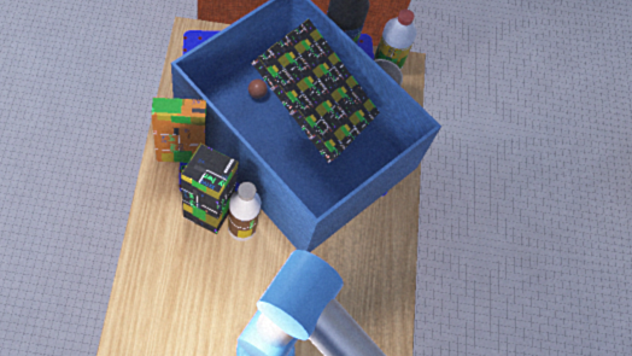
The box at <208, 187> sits 1.20 m from the camera.
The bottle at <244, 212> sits 1.26 m from the camera.
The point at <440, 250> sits 2.35 m from the camera.
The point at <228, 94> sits 1.50 m from the camera.
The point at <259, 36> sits 1.48 m from the camera.
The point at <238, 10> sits 2.05 m from the camera.
